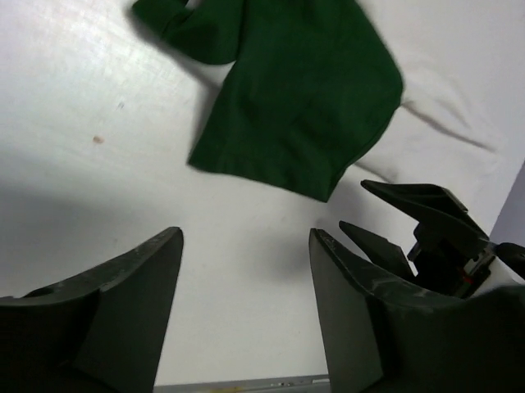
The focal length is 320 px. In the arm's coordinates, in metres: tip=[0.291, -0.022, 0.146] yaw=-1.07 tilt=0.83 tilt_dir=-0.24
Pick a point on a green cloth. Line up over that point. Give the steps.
Green cloth: pixel (308, 97)
Spot straight below the gripper: (148, 178)
Error right in the image ≈ 0.141 m
Error up in the image ≈ 0.061 m
Image right, in the arm's axes = (cos(yaw), sin(yaw)) = (cos(-1.07), sin(-1.07)) = (0.480, -0.877)
Image up, in the arm's axes = (-sin(yaw), cos(yaw)) = (0.877, 0.480)
Move = error right · image right + error up · image up = 0.141 · (0.480, -0.877) + 0.061 · (0.877, 0.480) = (0.121, -0.094) m
New position = tip + move = (0.291, -0.022) + (0.121, -0.094) = (0.412, -0.116) m
Length of the move = √(0.121² + (-0.094)²) = 0.153 m
Lined up already (within 0.02 m)? 0.153 ≥ 0.02, so no
